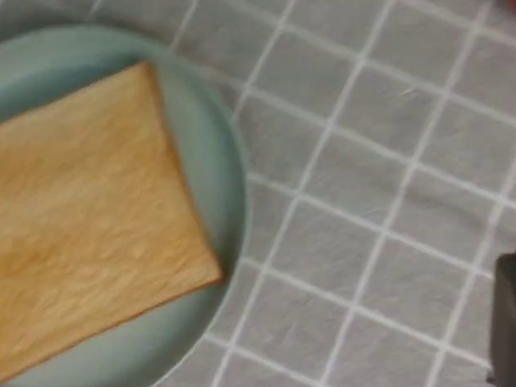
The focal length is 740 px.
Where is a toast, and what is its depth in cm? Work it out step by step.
Pixel: (73, 213)
Edge pixels: (22, 114), (115, 326)
Size in pixels = √((115 - 22)² + (326 - 114)²) = 232 px
Actual size ≈ 10.9 cm
Depth = focal length × actual size / size in pixels = 740 × 10.9 / 232 = 34.8 cm
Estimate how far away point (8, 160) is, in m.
0.353
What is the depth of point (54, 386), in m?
0.343
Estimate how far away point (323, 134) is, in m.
0.385
